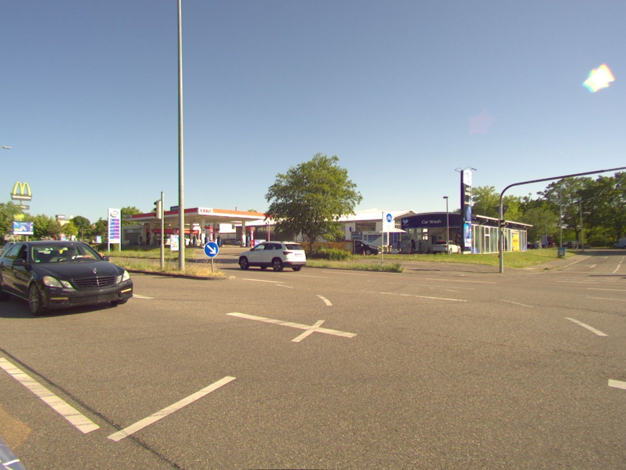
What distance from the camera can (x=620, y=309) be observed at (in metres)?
9.03

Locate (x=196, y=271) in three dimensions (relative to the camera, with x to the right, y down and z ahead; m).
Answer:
(-4.56, 1.37, 15.00)

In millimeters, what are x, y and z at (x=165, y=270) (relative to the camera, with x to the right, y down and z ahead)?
(-6331, 1478, 16377)

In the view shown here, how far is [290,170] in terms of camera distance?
33284 millimetres

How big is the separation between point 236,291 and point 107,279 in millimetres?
3421

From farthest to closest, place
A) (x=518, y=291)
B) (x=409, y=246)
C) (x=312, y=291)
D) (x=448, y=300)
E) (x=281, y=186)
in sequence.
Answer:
(x=409, y=246), (x=281, y=186), (x=518, y=291), (x=312, y=291), (x=448, y=300)

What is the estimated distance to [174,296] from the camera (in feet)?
33.2

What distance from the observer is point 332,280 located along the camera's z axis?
16472mm

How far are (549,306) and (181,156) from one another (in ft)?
45.1

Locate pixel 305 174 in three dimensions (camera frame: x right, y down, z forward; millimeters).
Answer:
(-618, -4729, 31118)

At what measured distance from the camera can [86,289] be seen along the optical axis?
850 cm

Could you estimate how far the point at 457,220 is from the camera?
3984cm

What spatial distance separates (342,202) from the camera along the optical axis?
32.7m

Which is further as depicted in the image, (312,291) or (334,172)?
(334,172)

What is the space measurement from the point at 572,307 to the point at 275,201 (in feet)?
95.3

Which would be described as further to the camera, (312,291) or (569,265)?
(569,265)

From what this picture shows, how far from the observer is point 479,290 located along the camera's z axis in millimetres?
13090

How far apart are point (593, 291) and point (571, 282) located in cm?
477

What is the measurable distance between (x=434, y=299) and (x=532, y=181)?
1707 cm

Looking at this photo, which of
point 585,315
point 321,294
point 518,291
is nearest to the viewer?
point 585,315

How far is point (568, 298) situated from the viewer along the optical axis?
36.6 feet

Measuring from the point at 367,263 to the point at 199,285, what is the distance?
18793 millimetres

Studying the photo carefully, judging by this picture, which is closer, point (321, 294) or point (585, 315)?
point (585, 315)
